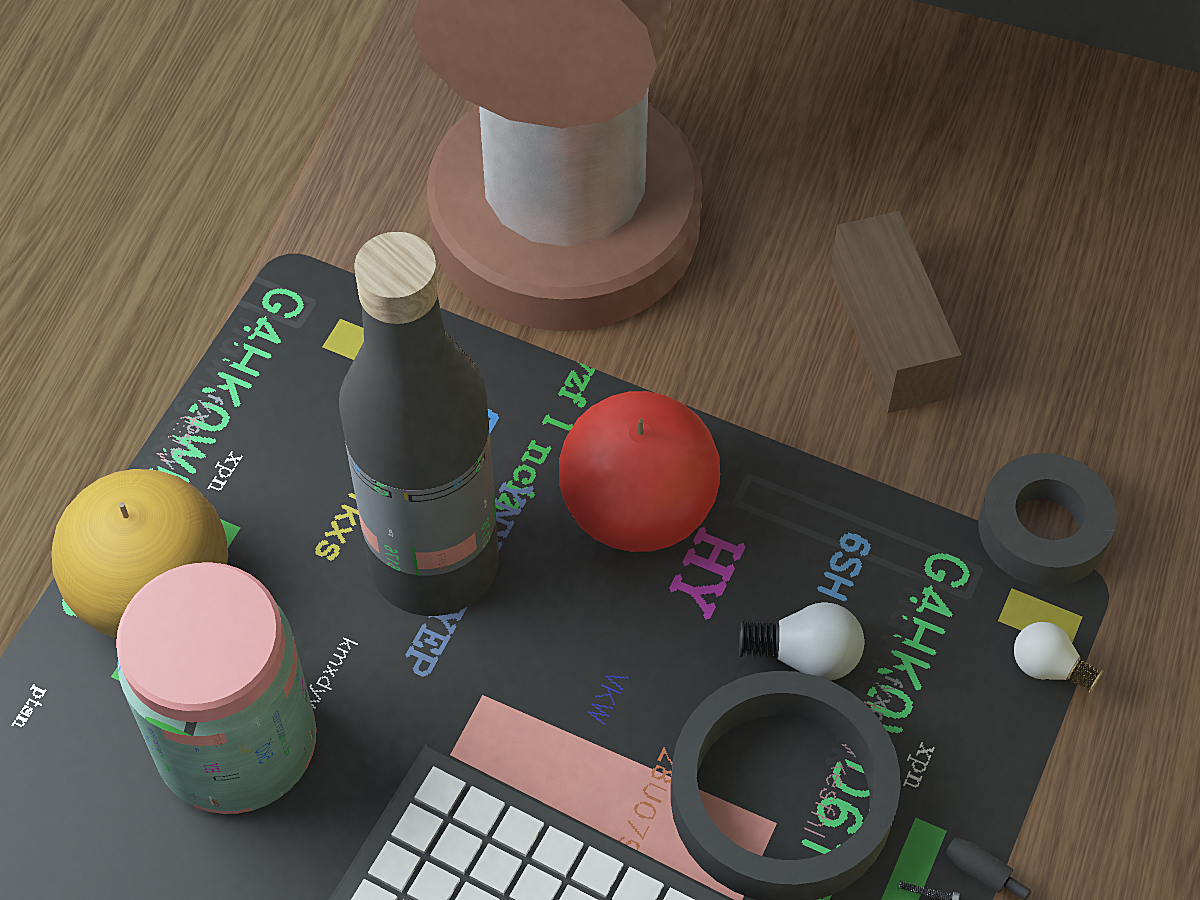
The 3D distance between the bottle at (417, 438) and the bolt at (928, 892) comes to 0.290m.
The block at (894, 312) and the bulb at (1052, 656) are 0.182m apart.
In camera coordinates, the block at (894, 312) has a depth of 1.036m.
